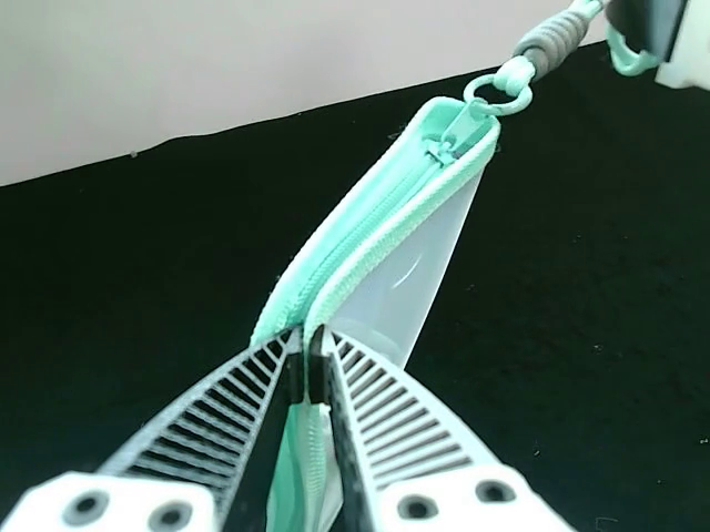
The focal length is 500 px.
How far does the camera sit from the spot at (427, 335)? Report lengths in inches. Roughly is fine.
13
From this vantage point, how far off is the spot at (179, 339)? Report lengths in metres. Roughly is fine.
0.39
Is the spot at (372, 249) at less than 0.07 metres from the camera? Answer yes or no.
no
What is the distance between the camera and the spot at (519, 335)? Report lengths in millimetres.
324
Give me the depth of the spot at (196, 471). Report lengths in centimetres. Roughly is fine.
8
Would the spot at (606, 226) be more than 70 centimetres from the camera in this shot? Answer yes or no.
no
